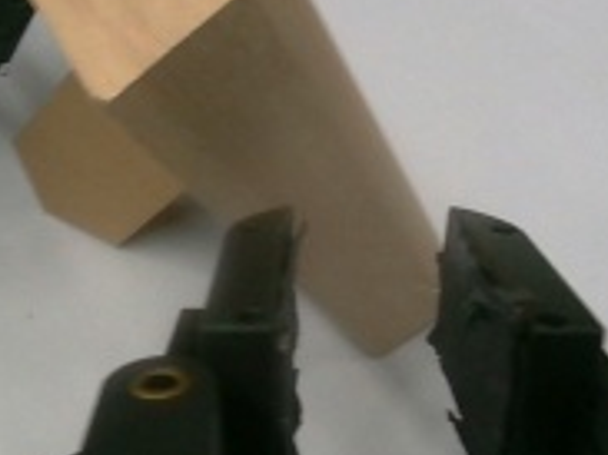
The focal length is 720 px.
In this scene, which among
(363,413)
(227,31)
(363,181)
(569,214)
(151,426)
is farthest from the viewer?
(569,214)

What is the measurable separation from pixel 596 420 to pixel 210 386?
3.8 cm

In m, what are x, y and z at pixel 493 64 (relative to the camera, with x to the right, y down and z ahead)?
(0.066, -0.057, 0.252)

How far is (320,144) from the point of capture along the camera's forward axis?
0.320 ft

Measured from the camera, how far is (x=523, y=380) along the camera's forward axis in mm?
73

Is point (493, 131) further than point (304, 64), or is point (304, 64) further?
point (493, 131)

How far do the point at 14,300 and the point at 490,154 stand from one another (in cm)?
14.8

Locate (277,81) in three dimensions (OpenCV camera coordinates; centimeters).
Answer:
(-0.4, -2.0, 10.1)

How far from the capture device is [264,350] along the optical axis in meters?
0.075

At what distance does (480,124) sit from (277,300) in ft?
0.562

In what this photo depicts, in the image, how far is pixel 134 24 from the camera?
91 millimetres

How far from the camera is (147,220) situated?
197 millimetres

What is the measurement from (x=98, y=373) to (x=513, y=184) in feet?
0.431

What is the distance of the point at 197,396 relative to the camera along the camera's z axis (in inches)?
2.76

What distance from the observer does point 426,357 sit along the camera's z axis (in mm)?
185

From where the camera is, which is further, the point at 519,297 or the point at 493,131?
the point at 493,131

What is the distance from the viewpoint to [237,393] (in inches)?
3.02

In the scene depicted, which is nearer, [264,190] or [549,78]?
[264,190]

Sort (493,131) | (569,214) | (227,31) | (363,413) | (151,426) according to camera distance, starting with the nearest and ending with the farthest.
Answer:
(151,426) → (227,31) → (363,413) → (569,214) → (493,131)

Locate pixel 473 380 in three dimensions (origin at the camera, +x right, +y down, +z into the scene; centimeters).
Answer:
(2.0, 1.8, 8.7)

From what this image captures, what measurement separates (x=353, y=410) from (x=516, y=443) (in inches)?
4.10

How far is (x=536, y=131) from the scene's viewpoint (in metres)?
0.232

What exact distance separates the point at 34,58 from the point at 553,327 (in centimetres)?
23.7
